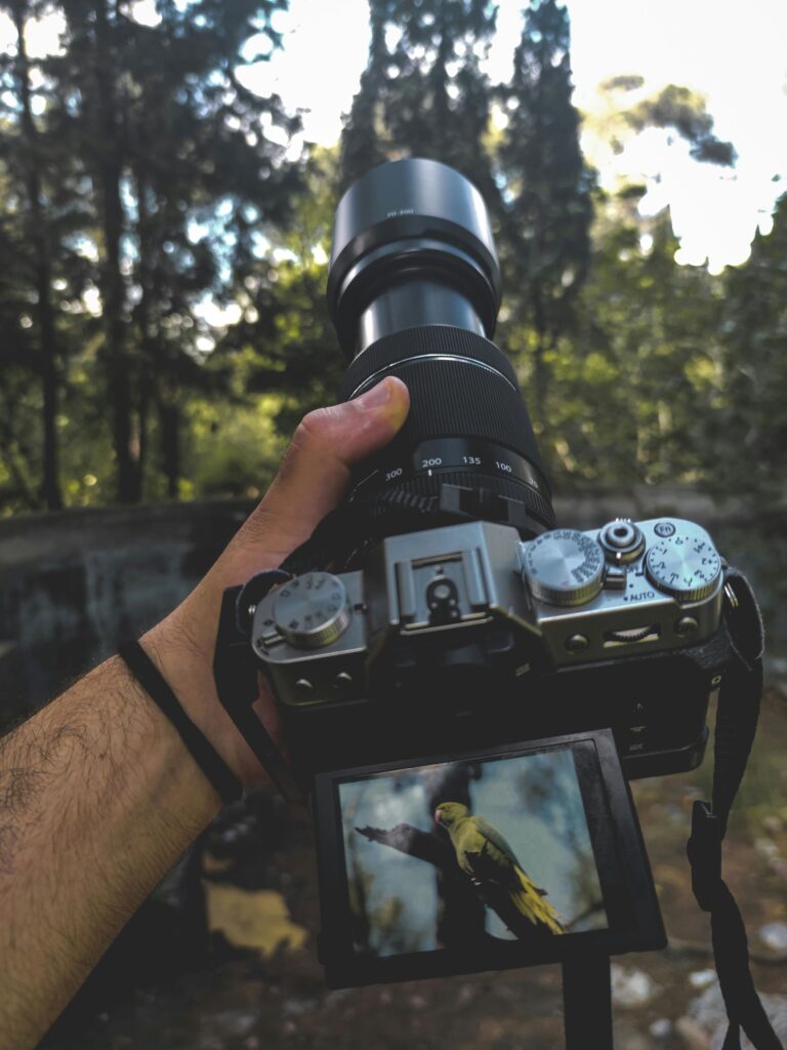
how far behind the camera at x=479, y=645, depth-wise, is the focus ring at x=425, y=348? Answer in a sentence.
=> The additional distance from the camera to the focus ring at x=425, y=348, beyond the camera at x=479, y=645, is 4.0 inches.
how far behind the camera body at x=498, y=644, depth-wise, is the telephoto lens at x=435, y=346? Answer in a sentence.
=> The additional distance from the camera to the telephoto lens at x=435, y=346, beyond the camera body at x=498, y=644, is 4.0 inches.
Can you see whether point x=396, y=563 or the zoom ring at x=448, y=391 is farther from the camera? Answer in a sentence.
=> Depth comparison of point x=396, y=563 and the zoom ring at x=448, y=391: the farther is the zoom ring at x=448, y=391.
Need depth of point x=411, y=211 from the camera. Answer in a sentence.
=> From the lens, point x=411, y=211 is about 16.3 inches away.
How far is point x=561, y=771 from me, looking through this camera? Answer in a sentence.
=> Point x=561, y=771 sits 11.5 inches from the camera.
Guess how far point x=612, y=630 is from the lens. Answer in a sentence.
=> Measured from the camera, point x=612, y=630 is 10.9 inches away.
